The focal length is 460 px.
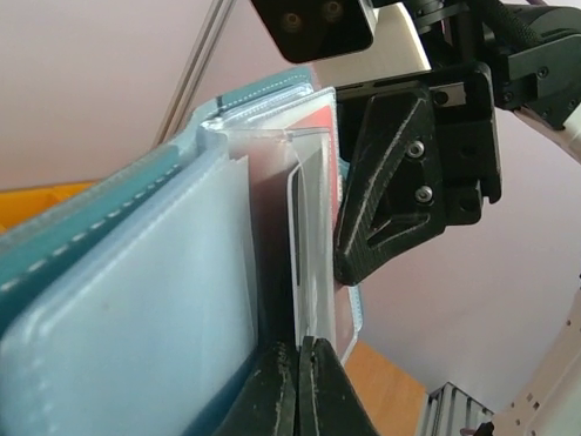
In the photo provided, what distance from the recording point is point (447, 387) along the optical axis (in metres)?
0.822

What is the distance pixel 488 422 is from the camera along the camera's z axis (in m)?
0.514

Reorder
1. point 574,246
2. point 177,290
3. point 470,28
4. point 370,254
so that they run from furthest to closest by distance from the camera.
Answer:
point 574,246 > point 470,28 > point 370,254 > point 177,290

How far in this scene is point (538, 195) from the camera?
718 millimetres

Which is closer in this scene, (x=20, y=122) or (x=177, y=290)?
(x=177, y=290)

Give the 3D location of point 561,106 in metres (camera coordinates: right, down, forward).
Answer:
(0.164, -0.068, 0.273)

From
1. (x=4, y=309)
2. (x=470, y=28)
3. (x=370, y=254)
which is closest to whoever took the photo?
(x=4, y=309)

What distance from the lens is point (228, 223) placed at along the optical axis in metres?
0.091

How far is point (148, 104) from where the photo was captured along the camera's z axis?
2.859ft

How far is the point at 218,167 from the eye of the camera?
0.089 metres

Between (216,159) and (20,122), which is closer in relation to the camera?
(216,159)

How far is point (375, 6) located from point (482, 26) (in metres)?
0.109

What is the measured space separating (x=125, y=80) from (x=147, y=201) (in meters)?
0.794

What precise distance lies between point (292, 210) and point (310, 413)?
0.048 metres

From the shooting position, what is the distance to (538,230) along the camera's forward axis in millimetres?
728

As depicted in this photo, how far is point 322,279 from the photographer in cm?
11.7

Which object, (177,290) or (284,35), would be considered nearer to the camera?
(177,290)

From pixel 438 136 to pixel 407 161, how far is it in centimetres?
2.7

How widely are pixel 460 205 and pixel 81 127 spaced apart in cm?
72.3

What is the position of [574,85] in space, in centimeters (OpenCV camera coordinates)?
(16.5, -7.7, 26.0)

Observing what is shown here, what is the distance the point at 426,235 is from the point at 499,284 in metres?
0.653

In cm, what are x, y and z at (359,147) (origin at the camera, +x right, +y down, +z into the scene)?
(2.6, -2.7, 17.4)

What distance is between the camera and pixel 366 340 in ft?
2.842
